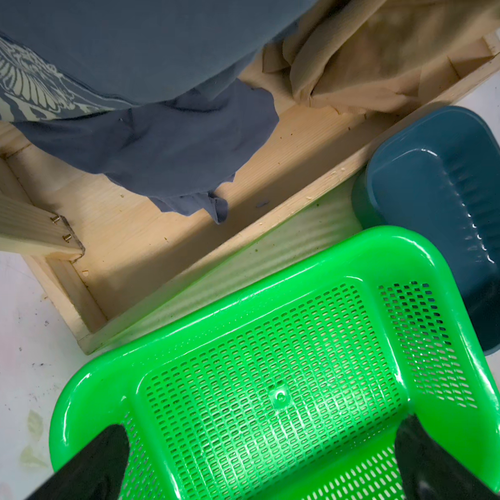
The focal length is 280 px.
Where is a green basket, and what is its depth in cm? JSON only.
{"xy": [261, 400], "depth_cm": 32.8}
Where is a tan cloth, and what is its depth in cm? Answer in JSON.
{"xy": [356, 73], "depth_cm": 27.9}
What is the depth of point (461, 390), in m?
0.282
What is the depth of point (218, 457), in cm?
32.1
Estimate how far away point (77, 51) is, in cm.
13.4
